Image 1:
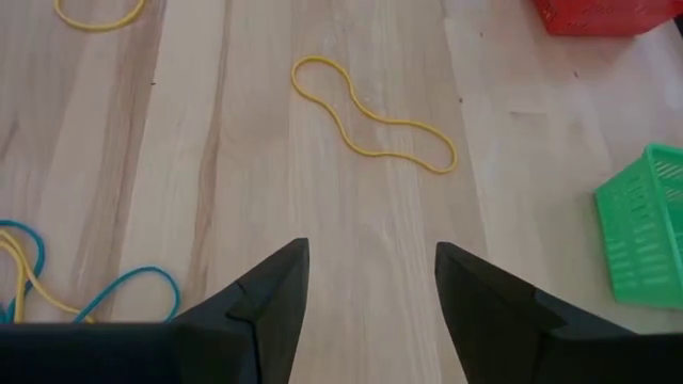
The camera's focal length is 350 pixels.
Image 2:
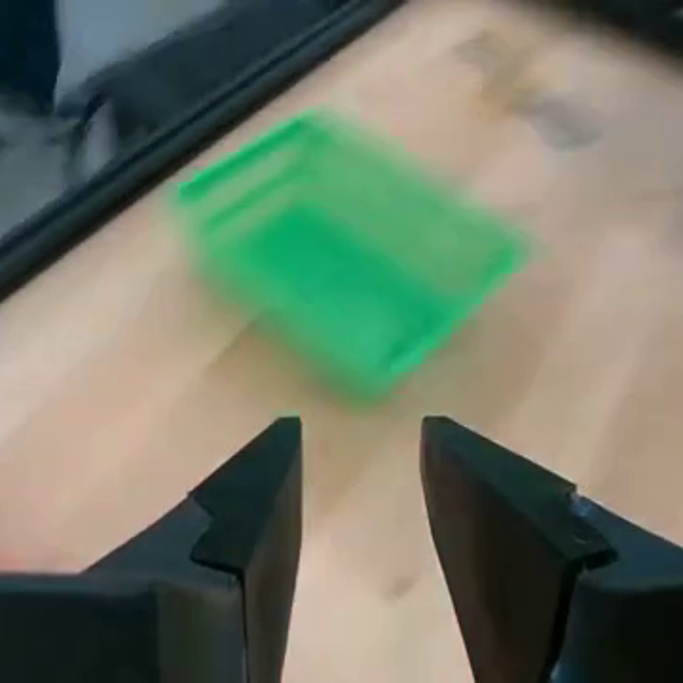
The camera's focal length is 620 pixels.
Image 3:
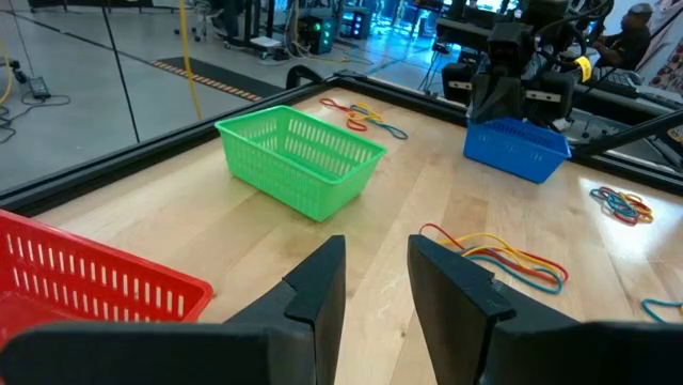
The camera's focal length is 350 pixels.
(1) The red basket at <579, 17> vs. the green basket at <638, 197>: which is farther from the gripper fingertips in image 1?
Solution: red basket
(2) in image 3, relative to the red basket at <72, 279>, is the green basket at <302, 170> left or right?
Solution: right
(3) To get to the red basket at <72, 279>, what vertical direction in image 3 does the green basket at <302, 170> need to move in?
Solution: down
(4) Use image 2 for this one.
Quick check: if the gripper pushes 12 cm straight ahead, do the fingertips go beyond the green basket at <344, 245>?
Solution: No.
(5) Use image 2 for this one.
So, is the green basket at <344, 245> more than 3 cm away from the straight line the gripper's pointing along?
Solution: No.
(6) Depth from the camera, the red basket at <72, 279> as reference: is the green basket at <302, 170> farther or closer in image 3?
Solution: farther
